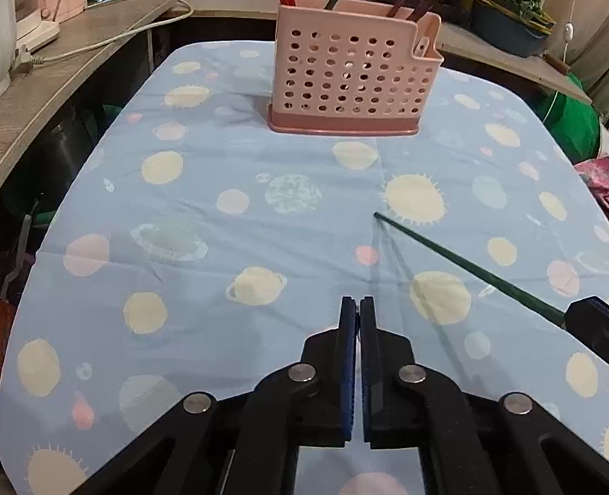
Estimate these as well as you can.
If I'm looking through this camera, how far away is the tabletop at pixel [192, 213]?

The depth is 29.0 cm.

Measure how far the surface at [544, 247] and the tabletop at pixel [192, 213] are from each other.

It comes to 35.8 cm.

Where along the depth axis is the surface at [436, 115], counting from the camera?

Around 42.6 cm.

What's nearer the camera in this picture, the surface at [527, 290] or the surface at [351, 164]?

Closer: the surface at [527, 290]

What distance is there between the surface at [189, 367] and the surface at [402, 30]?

The distance is about 34.6 cm.

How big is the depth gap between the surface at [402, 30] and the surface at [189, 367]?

Depth difference is 5.8 cm.

